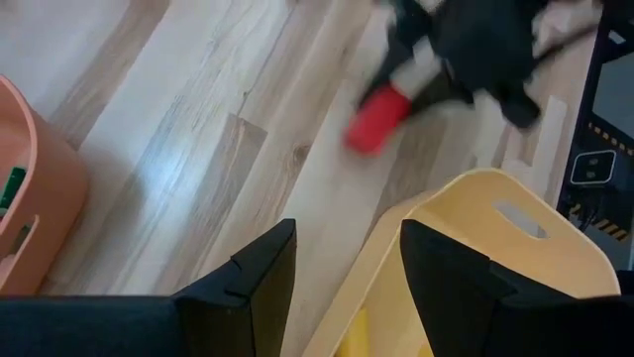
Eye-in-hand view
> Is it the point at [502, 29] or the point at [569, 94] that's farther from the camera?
point at [569, 94]
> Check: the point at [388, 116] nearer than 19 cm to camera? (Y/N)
N
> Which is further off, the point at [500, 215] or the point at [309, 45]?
point at [309, 45]
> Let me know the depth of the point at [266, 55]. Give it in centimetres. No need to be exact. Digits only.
32
